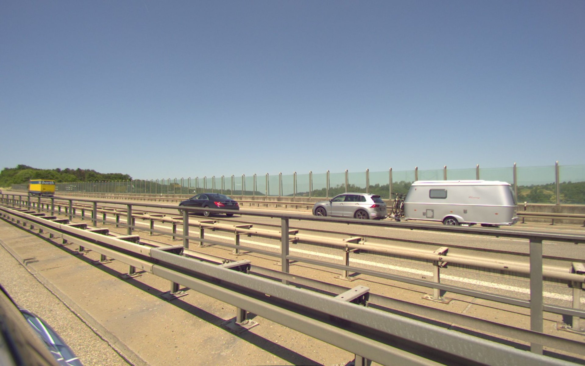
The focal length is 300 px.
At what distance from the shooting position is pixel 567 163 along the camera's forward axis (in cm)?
1742

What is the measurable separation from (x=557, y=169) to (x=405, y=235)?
1285 cm

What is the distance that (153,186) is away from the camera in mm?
51518

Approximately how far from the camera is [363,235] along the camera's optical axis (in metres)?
11.3

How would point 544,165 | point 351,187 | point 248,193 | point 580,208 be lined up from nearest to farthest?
point 580,208, point 544,165, point 351,187, point 248,193

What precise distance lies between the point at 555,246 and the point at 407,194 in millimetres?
6244

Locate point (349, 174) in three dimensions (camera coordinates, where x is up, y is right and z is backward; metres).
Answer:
(0.64, 5.37, -26.50)

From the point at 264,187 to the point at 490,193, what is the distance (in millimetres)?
23430

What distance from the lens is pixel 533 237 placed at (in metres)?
11.6

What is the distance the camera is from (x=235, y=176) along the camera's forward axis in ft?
122

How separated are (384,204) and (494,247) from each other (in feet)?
21.7

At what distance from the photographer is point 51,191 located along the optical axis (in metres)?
67.1

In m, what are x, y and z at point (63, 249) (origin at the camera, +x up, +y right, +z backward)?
(-1.48, -5.04, -6.83)

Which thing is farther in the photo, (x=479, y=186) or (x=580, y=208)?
(x=479, y=186)

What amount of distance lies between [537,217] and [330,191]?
17125 mm

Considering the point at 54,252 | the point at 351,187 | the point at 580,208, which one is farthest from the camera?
the point at 351,187

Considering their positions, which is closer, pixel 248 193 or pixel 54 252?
pixel 54 252

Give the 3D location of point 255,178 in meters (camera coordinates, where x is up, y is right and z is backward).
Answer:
(0.41, -3.67, -34.35)

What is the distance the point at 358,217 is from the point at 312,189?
41.7 feet

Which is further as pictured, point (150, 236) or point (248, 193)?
point (248, 193)

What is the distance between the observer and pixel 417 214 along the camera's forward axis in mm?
14449

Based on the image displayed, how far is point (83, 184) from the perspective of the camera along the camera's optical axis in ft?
252

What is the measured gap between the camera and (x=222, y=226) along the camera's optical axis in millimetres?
6641
